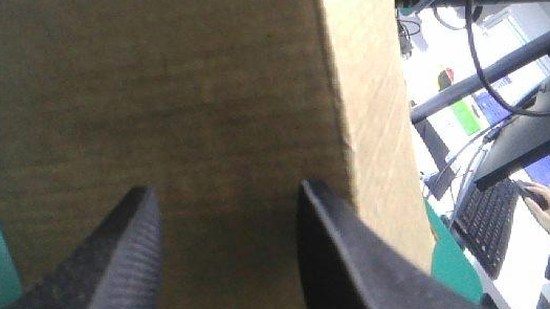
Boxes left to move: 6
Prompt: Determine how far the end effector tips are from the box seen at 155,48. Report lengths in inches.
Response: Around 1.7 inches

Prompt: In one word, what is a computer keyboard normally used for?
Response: Typing

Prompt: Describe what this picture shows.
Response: A brown cardboard surface fills most of the view in front of two dark gripper fingers, with a black keyboard and cables on a white surface in the background.

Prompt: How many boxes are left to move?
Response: 6 boxes

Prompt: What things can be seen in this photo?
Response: Brown cardboard, dark gripper fingers, keyboard, cables

